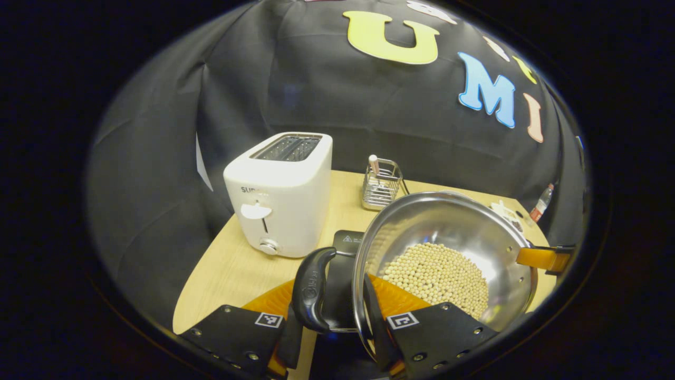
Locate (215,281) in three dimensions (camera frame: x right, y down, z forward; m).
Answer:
(-0.205, 0.168, 0.189)

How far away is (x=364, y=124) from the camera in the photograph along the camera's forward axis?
1.629 ft

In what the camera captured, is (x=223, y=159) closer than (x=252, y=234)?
No

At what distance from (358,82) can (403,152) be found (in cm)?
31.3

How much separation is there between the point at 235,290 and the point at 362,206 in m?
0.348

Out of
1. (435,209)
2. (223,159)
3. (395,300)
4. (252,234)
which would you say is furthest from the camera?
(223,159)

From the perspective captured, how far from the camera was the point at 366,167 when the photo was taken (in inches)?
23.52

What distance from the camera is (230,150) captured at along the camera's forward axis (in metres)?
0.530

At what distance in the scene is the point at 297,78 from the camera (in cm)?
40.1

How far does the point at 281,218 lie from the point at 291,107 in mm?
442

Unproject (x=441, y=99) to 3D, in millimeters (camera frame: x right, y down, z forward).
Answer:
(352, -361, 402)

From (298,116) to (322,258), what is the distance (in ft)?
1.683

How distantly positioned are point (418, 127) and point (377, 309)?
0.583 meters

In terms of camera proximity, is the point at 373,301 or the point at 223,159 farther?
the point at 223,159

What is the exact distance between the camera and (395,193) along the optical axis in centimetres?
39.9

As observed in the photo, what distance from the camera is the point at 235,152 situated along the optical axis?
1.771ft

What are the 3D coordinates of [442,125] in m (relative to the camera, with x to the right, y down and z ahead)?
(0.368, -0.272, 0.464)

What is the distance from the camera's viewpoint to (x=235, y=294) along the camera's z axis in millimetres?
183

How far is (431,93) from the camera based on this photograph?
0.397 meters

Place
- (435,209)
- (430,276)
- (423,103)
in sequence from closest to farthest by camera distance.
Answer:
(430,276)
(435,209)
(423,103)

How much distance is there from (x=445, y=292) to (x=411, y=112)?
550mm

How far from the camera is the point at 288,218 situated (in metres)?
0.206
